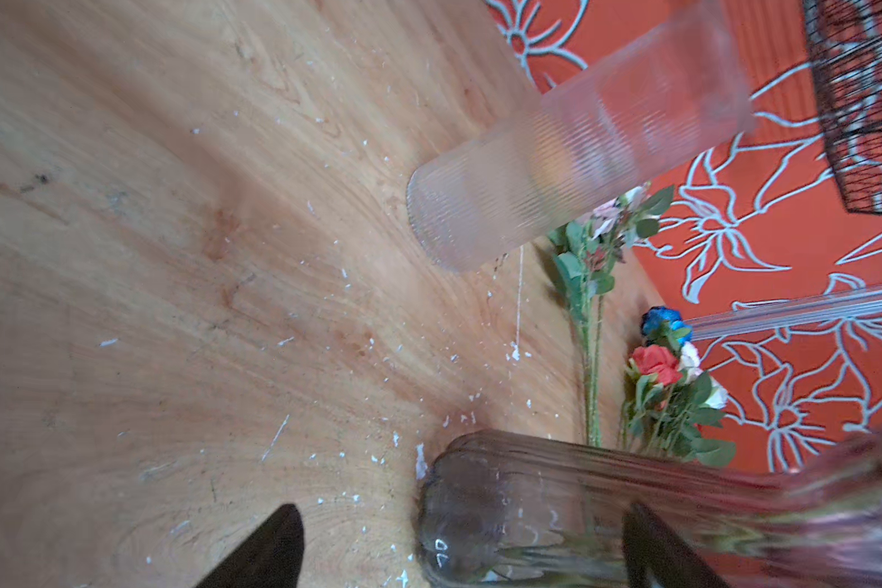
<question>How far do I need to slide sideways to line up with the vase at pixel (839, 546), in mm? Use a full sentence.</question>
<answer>For the fingers to line up with the vase at pixel (839, 546), the hand should shift 119 mm to the right.</answer>
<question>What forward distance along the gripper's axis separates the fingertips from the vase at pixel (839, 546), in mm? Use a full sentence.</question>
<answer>Along the tool axis, the vase at pixel (839, 546) sits beyond the tool tip by 10 mm.</answer>
